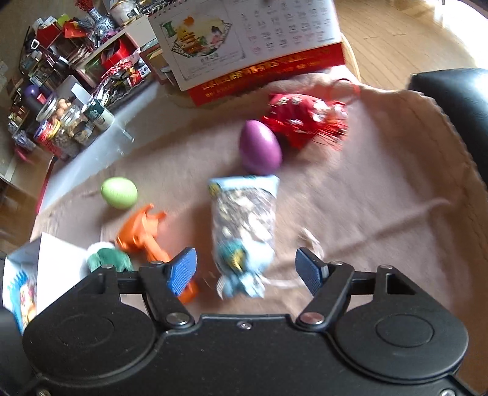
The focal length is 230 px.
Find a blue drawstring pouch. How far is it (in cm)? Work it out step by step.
Location: (244, 225)
Endpoints: (211, 238), (273, 236)
Apparent size = √((273 − 211)² + (238 − 236)²) = 62 px
Real size ≈ 5.6 cm
Distance from the camera = focal length × real size / apparent size = 230 × 5.6 / 62 = 20.8 cm
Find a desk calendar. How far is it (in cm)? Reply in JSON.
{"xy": [250, 43], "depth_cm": 22.6}
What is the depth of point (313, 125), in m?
0.225
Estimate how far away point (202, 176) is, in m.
0.291
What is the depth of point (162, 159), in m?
0.337
